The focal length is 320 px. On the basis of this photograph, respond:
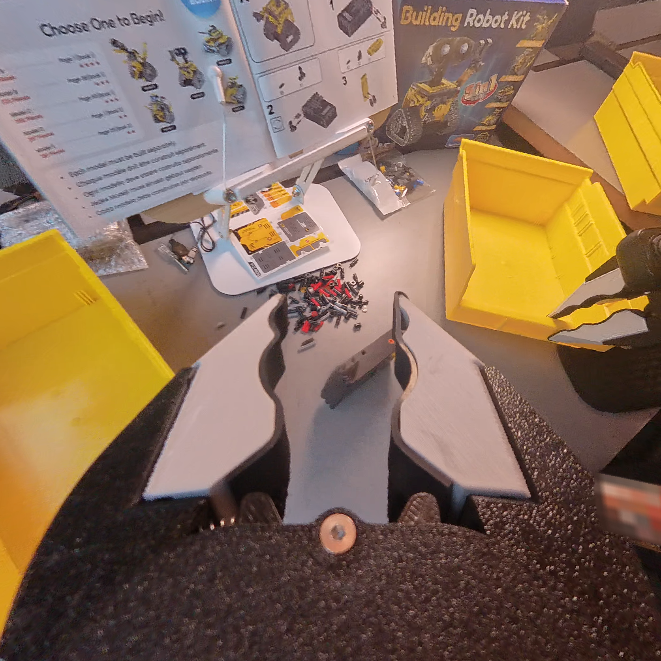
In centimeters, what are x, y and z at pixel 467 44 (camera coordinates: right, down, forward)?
(20.4, -42.1, 46.2)

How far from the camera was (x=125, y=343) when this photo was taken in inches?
15.65

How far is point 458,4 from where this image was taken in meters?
0.418

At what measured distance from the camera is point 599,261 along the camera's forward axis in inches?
15.94

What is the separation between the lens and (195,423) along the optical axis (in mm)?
78

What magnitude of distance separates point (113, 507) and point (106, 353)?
0.397 meters

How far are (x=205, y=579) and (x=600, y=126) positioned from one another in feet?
2.895

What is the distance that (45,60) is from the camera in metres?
0.209

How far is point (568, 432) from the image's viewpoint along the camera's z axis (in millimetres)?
391

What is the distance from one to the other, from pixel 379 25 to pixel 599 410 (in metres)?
0.532

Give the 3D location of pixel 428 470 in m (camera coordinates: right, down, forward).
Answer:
(0.021, 0.030, 0.066)

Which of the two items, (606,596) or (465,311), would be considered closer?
(606,596)

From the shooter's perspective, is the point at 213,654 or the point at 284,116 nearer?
the point at 213,654

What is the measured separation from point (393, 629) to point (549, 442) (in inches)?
2.04

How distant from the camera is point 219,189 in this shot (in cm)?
29.5

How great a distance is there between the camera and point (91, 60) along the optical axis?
220mm

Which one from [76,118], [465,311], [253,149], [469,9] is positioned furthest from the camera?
[469,9]

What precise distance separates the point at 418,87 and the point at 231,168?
0.391m

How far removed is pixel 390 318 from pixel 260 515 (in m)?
0.403

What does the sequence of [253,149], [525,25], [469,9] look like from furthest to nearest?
[525,25]
[469,9]
[253,149]

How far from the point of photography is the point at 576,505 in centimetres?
5.7

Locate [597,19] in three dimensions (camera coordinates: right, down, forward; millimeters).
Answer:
(745, -863, 851)
